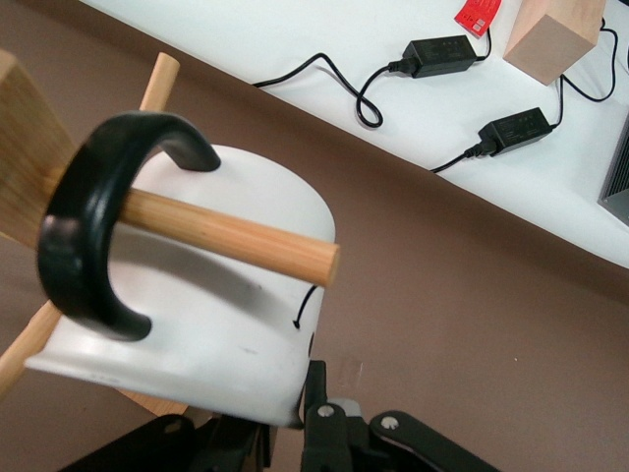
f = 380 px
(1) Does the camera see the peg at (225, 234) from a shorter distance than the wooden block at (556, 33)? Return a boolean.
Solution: true
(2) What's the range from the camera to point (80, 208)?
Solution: Close to 7.8 cm.
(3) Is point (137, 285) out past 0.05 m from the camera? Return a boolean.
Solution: true
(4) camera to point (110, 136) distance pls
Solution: I'd estimate 8.6 cm.
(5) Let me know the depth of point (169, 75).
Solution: Roughly 17.7 cm.
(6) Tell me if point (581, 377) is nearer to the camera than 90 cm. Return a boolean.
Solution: true
